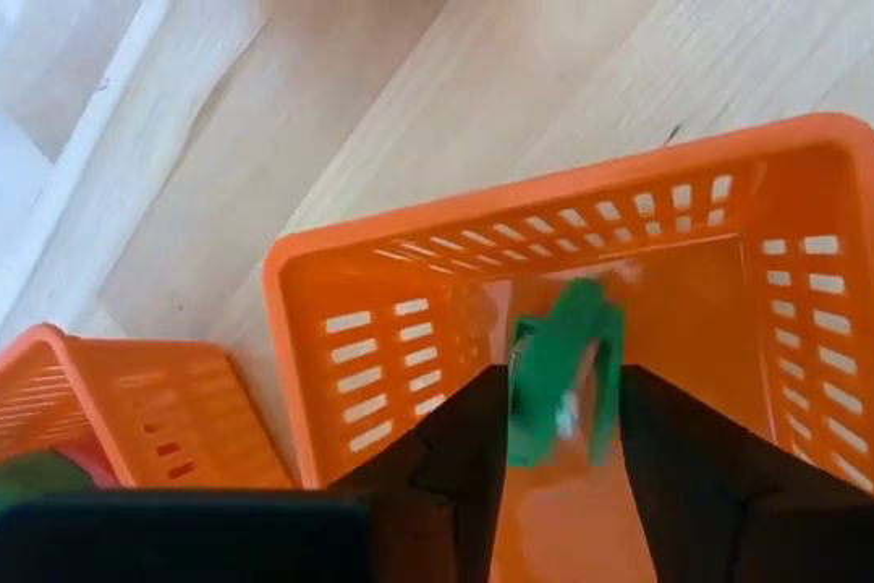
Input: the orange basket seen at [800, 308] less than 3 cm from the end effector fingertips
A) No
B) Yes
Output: A) No
